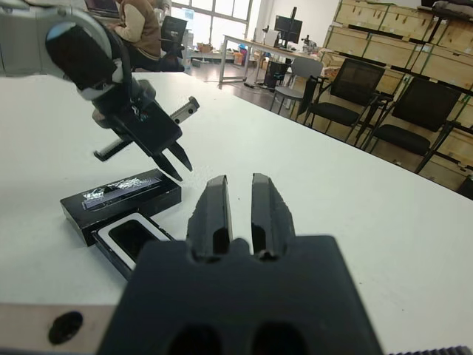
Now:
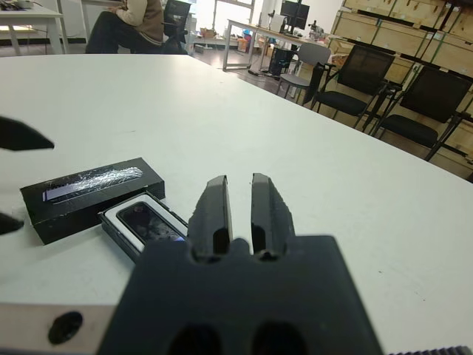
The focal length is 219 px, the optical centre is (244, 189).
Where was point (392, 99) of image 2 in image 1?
[383, 109]
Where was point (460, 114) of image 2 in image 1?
[451, 122]
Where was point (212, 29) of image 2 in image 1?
[209, 44]
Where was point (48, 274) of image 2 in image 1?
[44, 291]
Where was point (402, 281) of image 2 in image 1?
[382, 291]
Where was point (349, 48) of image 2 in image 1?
[341, 61]
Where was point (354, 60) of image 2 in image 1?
[346, 72]
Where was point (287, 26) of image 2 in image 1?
[281, 41]
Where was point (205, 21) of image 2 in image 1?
[201, 37]
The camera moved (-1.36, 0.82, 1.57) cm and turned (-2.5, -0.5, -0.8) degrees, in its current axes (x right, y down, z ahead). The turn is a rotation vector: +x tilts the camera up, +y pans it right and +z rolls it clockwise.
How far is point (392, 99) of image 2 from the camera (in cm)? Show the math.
Match in image 1: (383, 109)
Lens distortion: small
Corrected for the turn = (383, 109) rotated by (2.5, 0.5, 0.8) degrees = (389, 100)
Parallax in x = 389 - 392 = -3 px, too small to triangulate
Estimated depth ≈ 258.0 cm
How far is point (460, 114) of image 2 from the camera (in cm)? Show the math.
Match in image 1: (451, 122)
Lens distortion: too large to triangulate
Estimated depth ≈ 240.7 cm
